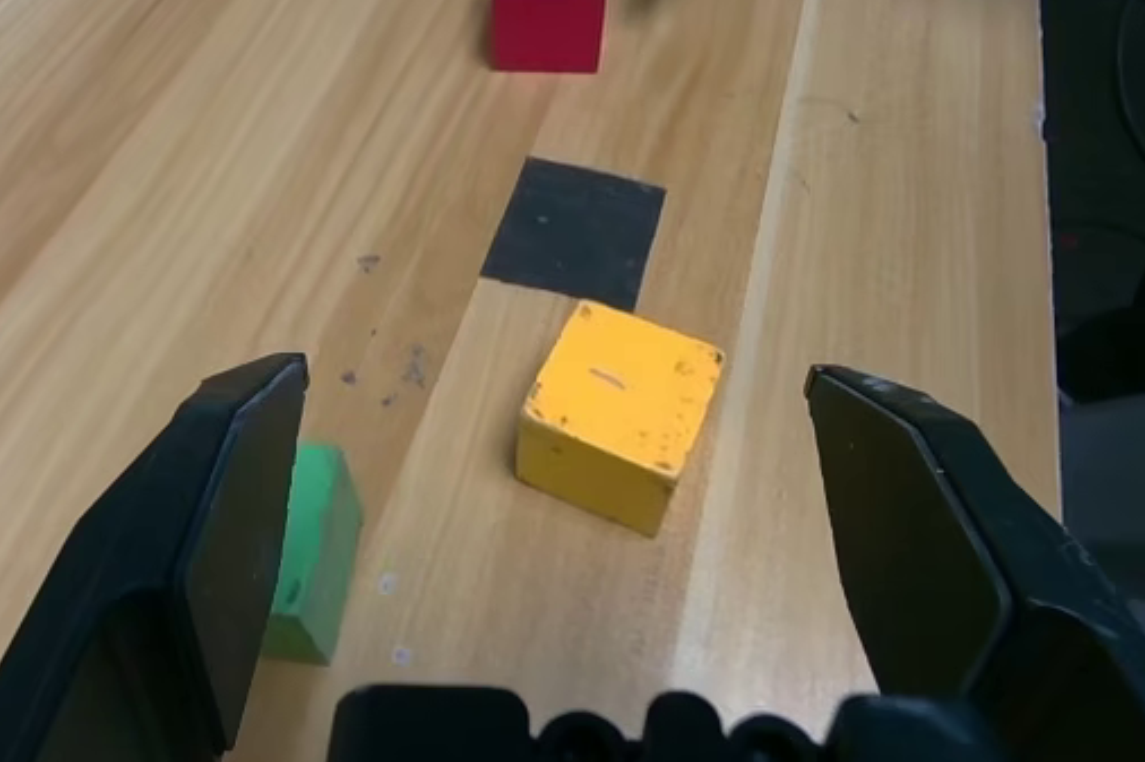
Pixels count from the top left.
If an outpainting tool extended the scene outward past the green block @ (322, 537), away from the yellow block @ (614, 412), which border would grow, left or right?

left

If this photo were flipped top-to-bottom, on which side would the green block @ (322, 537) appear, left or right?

left

